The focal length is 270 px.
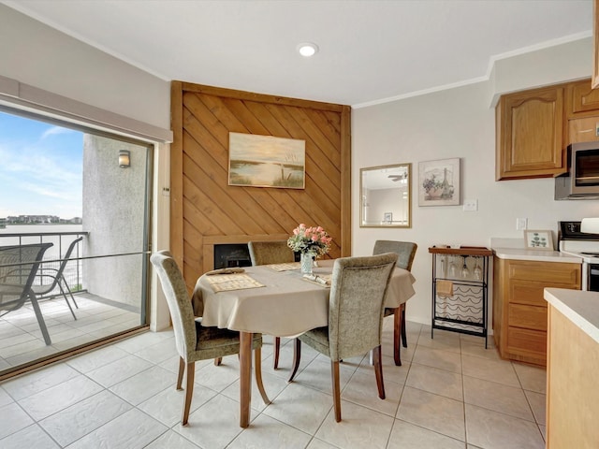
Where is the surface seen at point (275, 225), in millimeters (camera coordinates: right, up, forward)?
(-307, -18, 3438)

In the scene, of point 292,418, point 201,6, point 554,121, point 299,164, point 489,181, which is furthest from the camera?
point 299,164

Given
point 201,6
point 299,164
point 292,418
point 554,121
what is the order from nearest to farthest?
point 292,418, point 201,6, point 554,121, point 299,164

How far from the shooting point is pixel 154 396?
1827 mm

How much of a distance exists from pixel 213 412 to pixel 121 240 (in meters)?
2.01

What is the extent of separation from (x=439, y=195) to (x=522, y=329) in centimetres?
150

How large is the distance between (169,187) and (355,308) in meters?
2.43

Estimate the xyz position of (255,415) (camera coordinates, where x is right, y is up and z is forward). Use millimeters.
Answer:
(-268, -1178, 1643)

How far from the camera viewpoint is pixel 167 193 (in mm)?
2961

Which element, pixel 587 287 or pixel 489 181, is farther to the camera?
pixel 489 181

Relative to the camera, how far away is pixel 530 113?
243 centimetres

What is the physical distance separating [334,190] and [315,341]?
2.30 meters

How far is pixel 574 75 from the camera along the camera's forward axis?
223 cm

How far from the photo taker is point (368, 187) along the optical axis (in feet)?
11.6

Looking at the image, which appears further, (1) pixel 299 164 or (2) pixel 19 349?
(1) pixel 299 164

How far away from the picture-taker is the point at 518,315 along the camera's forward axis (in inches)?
88.7

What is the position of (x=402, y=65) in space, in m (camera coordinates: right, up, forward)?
(1.04, 1.60, 2.67)

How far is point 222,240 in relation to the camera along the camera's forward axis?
3.20 metres

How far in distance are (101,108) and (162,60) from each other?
740 millimetres

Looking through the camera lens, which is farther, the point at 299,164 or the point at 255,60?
the point at 299,164

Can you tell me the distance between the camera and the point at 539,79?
2340 mm

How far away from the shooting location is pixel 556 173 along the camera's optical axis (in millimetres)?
2379

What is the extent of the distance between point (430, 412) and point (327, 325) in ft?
2.74
